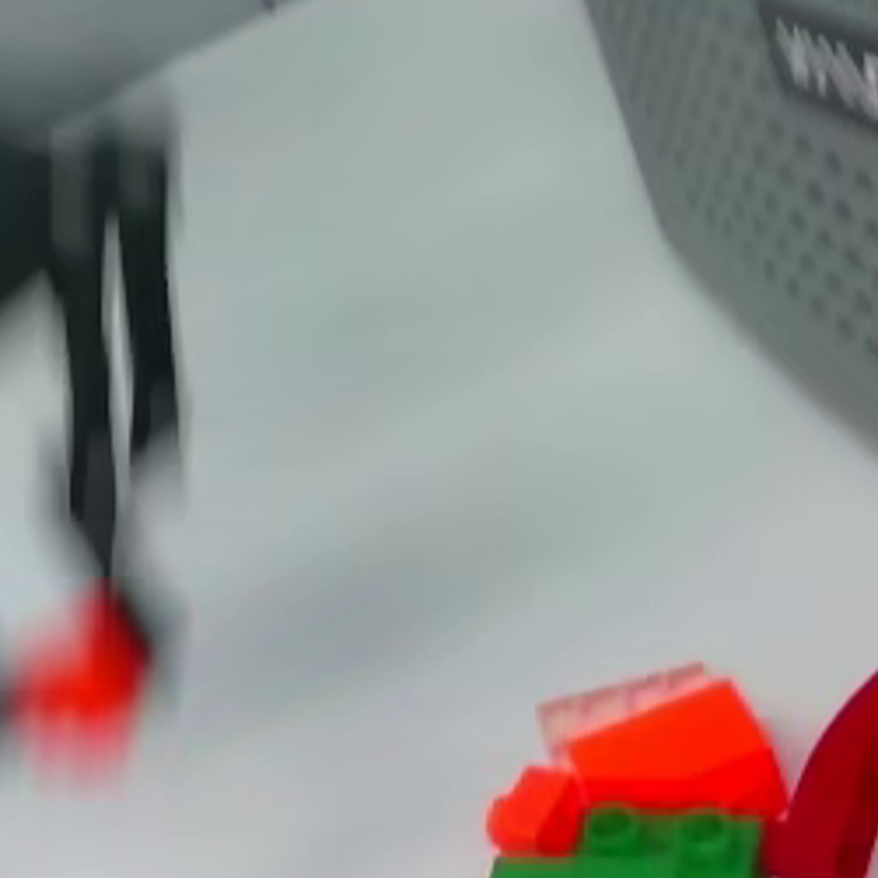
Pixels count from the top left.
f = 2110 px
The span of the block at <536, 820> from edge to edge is 16 mm.
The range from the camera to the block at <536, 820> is 370 mm.
